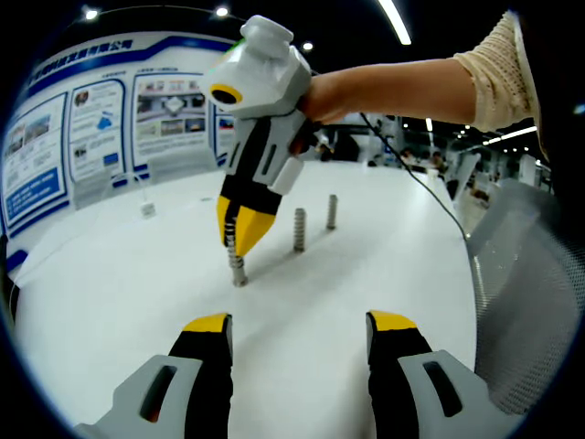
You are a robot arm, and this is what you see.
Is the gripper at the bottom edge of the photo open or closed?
Wide open
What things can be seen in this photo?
Metal springs, a white table, hand-held gripper, person's arm, wall posters
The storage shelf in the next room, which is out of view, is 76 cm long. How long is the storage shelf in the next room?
The storage shelf in the next room is 76 cm long.
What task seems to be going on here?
A person is using a hand-held gripper to pick up or place a metal spring on a white table.
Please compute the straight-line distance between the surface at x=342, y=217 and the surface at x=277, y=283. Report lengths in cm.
Around 22.5 cm, point to point.
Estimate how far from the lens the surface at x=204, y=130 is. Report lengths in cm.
That's 189.5 cm.
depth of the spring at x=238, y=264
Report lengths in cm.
About 18.5 cm from the camera.
